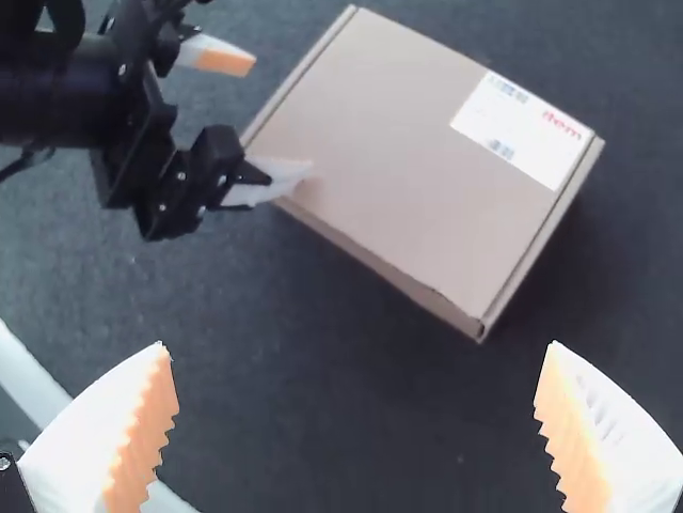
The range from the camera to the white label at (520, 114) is 30 cm.
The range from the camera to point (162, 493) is 38 cm.
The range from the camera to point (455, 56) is 32 cm.
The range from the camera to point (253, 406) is 38 cm.
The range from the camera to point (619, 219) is 37 cm.
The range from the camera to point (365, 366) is 37 cm.
